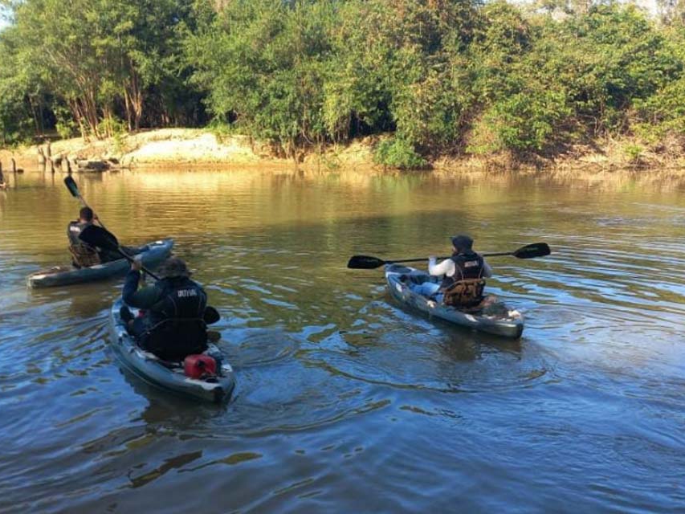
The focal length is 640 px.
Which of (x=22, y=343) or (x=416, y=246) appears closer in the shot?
(x=22, y=343)

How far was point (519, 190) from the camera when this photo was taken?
26279mm

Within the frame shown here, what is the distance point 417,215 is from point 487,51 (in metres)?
21.6

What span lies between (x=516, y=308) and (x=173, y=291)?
4975 millimetres

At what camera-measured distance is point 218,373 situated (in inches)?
232

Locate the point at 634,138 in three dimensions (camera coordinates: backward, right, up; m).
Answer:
(-38.50, 17.35, 7.05)

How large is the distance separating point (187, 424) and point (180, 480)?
0.92 metres

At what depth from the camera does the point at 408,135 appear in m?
36.6

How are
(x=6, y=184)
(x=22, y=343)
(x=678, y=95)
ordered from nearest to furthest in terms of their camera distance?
(x=22, y=343) < (x=6, y=184) < (x=678, y=95)

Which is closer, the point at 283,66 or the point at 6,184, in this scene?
the point at 6,184

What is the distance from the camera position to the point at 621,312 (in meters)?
9.02

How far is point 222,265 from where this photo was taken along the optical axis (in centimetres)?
1185

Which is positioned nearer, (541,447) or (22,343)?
(541,447)

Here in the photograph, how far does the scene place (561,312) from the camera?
902cm

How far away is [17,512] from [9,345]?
3689mm

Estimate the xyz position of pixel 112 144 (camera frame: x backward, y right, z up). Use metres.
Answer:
(-41.39, -15.00, 7.32)

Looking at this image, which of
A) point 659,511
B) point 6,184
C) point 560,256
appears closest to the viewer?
point 659,511

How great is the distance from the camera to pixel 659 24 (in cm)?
5509

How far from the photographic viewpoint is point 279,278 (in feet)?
35.8

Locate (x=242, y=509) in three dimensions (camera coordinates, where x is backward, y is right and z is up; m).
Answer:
(-4.25, -0.67, -1.69)

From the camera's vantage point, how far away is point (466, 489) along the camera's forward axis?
452cm

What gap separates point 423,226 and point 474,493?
497 inches

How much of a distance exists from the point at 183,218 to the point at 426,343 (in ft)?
38.1
